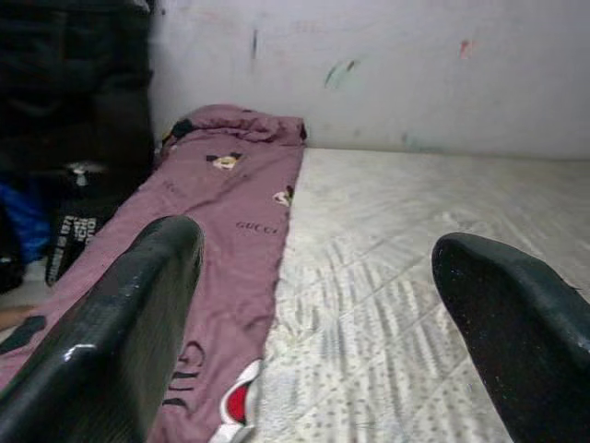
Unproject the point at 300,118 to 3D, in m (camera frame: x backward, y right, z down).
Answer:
(-1.342, 0.007, -0.363)

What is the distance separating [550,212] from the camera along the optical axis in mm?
1033

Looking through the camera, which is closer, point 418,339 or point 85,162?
point 418,339

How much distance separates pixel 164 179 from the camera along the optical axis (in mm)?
1035

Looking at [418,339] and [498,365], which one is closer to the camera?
[498,365]

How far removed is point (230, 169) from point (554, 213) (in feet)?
3.043

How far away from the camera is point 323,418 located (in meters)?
0.479

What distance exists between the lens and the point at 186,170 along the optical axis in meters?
1.102

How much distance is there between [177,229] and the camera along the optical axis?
0.296 ft

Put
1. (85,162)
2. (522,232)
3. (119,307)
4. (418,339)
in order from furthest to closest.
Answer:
1. (85,162)
2. (522,232)
3. (418,339)
4. (119,307)

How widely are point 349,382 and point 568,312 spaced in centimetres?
51.4

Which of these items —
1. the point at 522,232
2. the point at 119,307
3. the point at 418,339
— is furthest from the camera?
the point at 522,232

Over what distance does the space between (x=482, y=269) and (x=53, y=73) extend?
45.32 inches

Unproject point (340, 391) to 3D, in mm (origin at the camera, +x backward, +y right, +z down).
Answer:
(-515, 59, 237)

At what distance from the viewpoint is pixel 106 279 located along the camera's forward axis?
0.223 feet

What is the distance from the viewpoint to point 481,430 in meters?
0.471

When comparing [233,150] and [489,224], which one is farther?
[233,150]

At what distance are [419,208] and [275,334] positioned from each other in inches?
23.58

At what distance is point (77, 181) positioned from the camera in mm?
1148

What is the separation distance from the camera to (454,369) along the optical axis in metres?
0.551

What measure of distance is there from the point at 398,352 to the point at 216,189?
634mm

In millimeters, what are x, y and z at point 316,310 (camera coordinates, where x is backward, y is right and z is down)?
(-656, 33, 159)

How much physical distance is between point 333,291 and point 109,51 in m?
0.839
